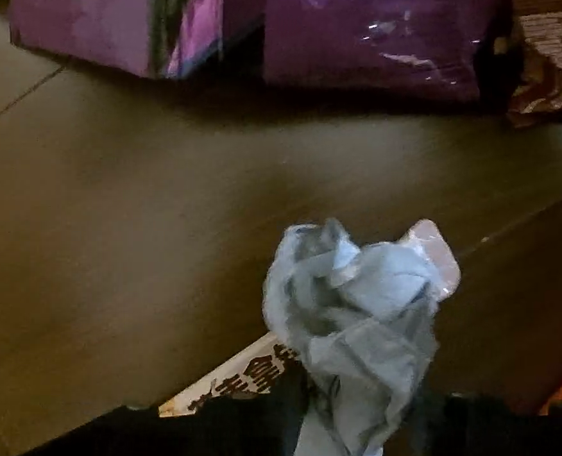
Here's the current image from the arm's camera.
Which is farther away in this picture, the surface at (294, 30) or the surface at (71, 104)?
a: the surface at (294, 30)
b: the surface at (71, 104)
b
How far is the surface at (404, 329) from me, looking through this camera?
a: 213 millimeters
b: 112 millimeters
b
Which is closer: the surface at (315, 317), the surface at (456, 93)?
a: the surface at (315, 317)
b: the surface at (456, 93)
a
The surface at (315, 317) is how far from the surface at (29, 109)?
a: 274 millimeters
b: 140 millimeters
b
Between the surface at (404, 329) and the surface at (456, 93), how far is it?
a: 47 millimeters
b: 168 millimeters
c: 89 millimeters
c
